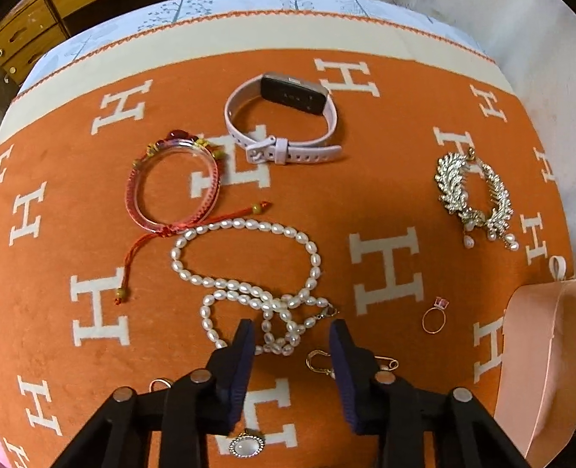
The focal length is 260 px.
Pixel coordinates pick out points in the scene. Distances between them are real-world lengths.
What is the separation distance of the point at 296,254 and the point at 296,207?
0.087 feet

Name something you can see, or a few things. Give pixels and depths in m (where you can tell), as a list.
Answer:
- safety pin (385, 363)
- orange blanket (55, 228)
- round white-stone pendant (247, 444): 0.110 m
- long pearl necklace (247, 266)
- dark screen (293, 94): 0.149 m
- gold hook earring (317, 360): 0.126 m

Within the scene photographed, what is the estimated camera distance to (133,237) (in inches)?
5.22

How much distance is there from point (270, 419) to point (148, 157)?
169 mm

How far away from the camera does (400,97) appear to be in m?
0.176

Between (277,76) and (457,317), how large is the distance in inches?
7.44

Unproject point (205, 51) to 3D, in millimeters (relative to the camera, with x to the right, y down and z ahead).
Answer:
(-67, -154, 173)

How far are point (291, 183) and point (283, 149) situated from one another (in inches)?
0.85

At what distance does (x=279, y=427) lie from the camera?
0.376 feet

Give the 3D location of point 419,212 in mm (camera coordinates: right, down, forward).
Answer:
(83, -15, 152)

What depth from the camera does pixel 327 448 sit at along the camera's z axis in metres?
0.113

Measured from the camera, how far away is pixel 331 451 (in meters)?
0.112

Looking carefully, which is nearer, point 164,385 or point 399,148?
point 164,385

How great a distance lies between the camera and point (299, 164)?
152 mm

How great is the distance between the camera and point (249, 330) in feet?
0.332

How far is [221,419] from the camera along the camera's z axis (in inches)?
2.33

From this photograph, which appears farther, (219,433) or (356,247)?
(356,247)

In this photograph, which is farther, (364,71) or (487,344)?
(364,71)
